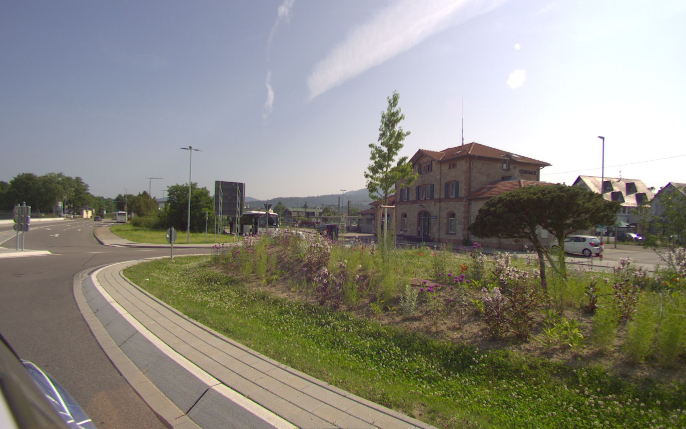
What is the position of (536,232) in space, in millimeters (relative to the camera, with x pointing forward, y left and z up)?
(6847, -3828, -352)

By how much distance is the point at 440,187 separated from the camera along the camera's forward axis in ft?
126

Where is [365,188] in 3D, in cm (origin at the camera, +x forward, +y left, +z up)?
(1457, -114, 98)

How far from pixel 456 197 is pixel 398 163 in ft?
76.7

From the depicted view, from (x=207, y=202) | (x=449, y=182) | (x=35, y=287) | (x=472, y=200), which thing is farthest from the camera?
(x=207, y=202)

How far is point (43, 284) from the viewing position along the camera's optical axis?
9.09 m

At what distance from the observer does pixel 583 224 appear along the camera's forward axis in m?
7.71

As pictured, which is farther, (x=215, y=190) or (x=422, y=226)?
(x=422, y=226)

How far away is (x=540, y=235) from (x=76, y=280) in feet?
37.3

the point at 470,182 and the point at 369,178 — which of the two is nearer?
the point at 369,178

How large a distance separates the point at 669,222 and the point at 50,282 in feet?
55.2

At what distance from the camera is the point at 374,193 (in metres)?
14.7

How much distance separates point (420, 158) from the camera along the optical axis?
4166 cm

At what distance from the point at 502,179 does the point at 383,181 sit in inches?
996

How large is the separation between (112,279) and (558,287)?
10696 millimetres

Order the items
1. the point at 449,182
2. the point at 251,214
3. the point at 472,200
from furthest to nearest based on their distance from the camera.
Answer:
the point at 251,214, the point at 449,182, the point at 472,200

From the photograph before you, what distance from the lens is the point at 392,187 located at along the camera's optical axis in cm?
1451

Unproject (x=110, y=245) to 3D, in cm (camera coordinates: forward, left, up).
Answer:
(3150, 2004, -271)

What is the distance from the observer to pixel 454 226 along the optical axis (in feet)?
119

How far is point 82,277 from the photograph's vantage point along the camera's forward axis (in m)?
10.3

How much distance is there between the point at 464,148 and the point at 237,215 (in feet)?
86.5

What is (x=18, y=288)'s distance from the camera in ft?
28.2

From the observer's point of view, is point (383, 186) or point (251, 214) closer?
point (383, 186)
